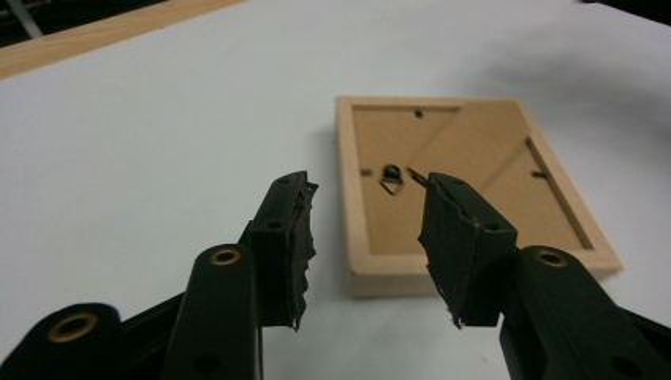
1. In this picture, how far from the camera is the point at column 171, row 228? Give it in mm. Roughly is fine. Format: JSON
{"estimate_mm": 184}
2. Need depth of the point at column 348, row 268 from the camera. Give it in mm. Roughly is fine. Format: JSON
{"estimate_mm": 145}
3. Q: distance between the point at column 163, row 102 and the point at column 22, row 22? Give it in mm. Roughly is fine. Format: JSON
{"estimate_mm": 1476}
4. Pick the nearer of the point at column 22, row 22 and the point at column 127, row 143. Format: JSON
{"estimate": "point at column 127, row 143"}
